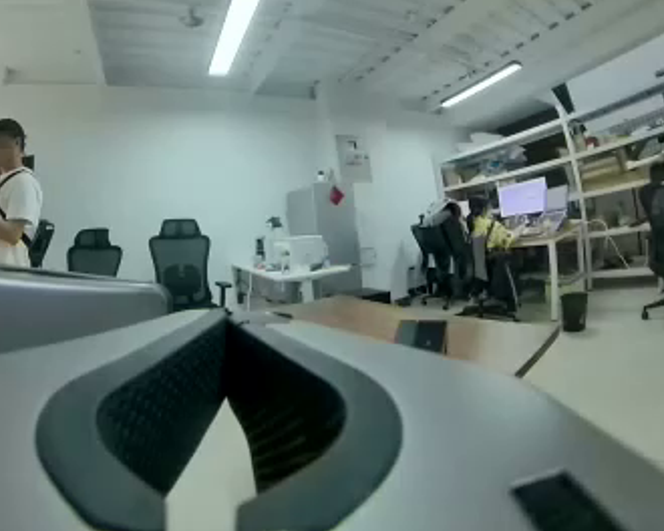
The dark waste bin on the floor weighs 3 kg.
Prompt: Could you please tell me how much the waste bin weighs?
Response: 3 kg

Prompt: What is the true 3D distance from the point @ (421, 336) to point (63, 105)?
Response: Estimated: 340 cm.

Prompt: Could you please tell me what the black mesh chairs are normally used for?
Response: Sitting on

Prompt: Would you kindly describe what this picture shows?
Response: It shows a white-walled office with people, black chairs, desks, a lit monitor and storage shelves, with grey and black equipment close to the camera.

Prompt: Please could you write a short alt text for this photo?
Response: An office with black chairs, desks and shelves, seen from behind a grey and black gripper.

